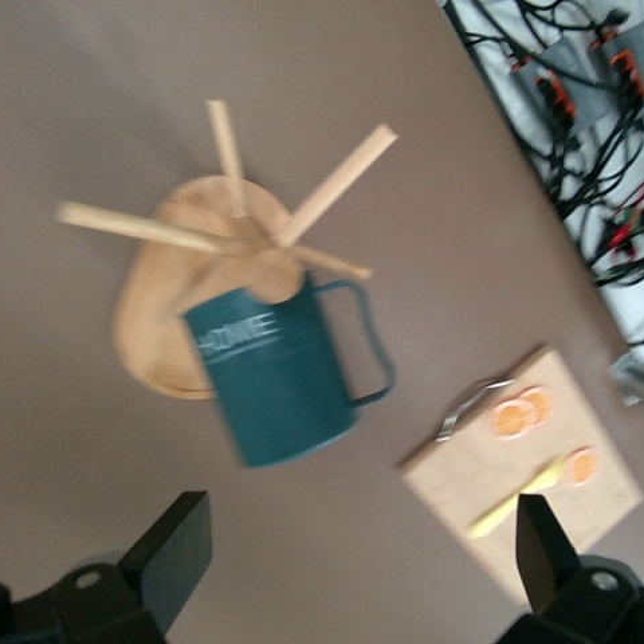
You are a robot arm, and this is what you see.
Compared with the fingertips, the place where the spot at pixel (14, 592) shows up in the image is lower.
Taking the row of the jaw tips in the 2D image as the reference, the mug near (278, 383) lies above it.
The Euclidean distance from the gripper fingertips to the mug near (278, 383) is 132 millimetres.
